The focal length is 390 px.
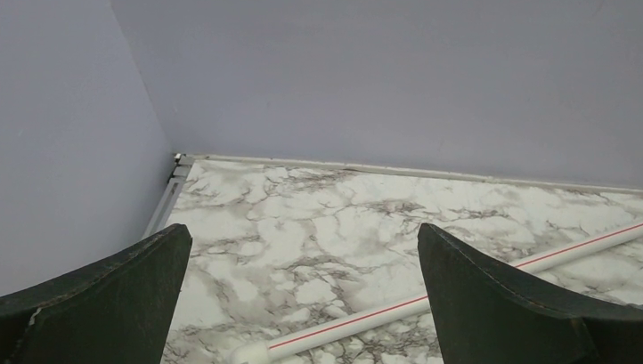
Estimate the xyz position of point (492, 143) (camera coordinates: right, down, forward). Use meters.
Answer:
(0.295, -0.066, 0.666)

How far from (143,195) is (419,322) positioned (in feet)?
1.653

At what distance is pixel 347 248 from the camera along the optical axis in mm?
611

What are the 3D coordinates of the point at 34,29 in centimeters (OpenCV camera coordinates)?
(-31.9, -16.9, 42.4)

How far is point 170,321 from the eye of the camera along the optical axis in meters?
0.131

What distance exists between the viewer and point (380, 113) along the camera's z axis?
25.46 inches

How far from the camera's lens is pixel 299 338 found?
1.608ft

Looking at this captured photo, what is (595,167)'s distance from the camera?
0.675 metres

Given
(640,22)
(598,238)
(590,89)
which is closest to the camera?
(640,22)

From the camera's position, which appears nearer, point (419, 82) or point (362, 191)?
point (419, 82)

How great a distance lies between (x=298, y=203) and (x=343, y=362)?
0.273 metres

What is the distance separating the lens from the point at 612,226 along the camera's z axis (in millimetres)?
638

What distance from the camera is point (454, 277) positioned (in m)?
0.112

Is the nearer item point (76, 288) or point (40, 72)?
point (76, 288)

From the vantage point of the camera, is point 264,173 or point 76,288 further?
point 264,173

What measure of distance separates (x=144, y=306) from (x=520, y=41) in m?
0.569

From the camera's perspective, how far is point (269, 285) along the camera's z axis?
22.44 inches

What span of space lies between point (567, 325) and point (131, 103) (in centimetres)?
67.8

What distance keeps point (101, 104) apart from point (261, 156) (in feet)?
0.974

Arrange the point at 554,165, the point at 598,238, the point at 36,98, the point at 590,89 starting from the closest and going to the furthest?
the point at 36,98, the point at 590,89, the point at 598,238, the point at 554,165

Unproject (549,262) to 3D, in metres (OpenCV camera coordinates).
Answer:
(0.342, 0.122, 0.576)

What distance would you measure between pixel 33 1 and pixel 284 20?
11.51 inches

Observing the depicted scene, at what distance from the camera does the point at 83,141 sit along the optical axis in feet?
1.687
